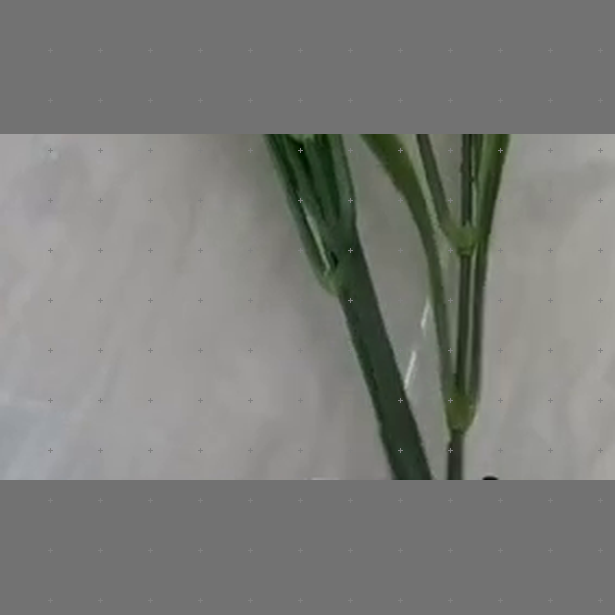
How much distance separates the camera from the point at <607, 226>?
135 mm

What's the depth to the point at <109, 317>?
138 mm

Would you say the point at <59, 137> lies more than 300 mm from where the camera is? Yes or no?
no

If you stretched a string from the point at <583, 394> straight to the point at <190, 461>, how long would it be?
70 mm

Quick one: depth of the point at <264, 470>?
121 mm

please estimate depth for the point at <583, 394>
120 mm

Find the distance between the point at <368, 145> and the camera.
139 mm

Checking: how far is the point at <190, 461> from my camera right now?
123 mm

